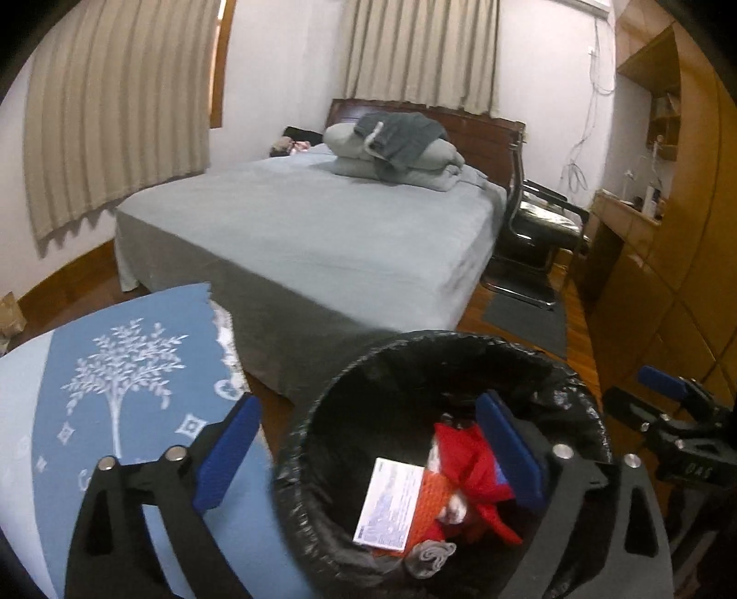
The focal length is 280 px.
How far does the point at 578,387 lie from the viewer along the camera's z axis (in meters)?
0.258

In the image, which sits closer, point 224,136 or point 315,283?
point 315,283

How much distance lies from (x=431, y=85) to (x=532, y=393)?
243.3 cm

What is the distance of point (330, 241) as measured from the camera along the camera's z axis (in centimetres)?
65.5

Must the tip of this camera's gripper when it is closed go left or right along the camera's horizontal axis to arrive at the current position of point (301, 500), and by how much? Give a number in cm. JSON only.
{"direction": "left", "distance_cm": 4.8}

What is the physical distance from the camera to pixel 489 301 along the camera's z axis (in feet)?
4.540

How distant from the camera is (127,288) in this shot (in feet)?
3.780

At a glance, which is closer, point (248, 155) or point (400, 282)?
point (400, 282)

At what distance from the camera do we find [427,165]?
1.257 meters

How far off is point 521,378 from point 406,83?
97.47 inches

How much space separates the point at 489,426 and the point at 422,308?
0.425 metres

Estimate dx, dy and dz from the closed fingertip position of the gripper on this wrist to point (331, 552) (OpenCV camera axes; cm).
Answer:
(-2.5, 12.7, 0.9)

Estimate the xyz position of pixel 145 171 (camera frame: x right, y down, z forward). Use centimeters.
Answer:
(-157.8, -100.8, 133.3)

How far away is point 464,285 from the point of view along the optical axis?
0.916 meters

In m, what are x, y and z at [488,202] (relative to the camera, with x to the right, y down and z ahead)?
(0.642, -0.599, 1.337)

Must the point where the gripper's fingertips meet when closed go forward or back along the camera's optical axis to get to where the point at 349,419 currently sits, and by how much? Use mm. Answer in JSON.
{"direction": "forward", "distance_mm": 146}

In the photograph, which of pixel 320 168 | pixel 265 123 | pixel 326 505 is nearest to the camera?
pixel 326 505

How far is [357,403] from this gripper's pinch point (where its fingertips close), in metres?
0.167

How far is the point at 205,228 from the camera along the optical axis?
2.354 feet

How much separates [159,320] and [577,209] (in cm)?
160.7

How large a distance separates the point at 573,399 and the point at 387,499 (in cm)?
23.8

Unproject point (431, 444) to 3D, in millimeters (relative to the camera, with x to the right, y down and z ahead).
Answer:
(83, 171, 338)

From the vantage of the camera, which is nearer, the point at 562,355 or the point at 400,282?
the point at 400,282

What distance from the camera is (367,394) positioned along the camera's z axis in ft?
0.971

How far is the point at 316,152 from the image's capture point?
6.792 feet

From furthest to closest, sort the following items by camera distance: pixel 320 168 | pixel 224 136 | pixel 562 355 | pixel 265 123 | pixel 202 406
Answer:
pixel 265 123
pixel 224 136
pixel 320 168
pixel 562 355
pixel 202 406

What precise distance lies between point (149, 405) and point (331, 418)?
0.656 feet
